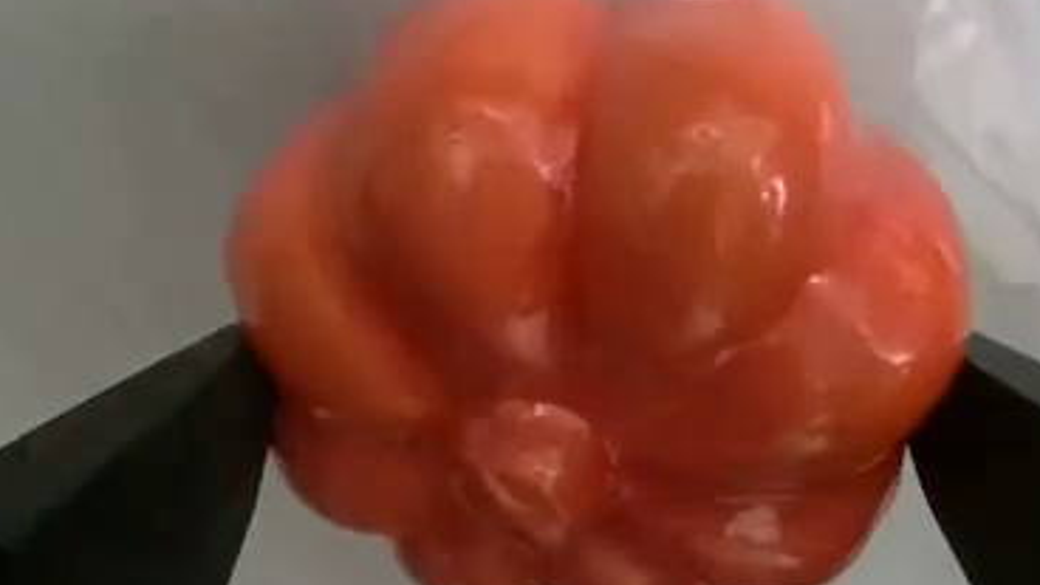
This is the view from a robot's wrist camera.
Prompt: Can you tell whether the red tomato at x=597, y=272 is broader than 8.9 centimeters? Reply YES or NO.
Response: NO

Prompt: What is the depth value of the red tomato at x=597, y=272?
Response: I'd say 0.082 meters.

